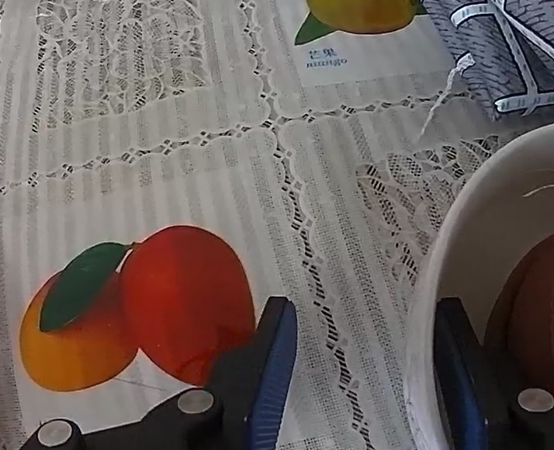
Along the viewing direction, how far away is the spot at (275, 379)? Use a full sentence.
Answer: From where the picture was taken, the spot at (275, 379) is about 10.1 centimeters away.
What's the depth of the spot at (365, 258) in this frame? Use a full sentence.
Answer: Looking through the camera, the spot at (365, 258) is about 15.4 centimeters away.
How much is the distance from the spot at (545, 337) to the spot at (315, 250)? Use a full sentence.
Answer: The direct distance between the spot at (545, 337) and the spot at (315, 250) works out to 8.4 centimeters.
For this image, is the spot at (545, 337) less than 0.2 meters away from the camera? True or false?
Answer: true
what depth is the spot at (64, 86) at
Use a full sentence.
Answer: Looking through the camera, the spot at (64, 86) is about 18.4 centimeters away.
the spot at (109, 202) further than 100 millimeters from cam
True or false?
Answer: true
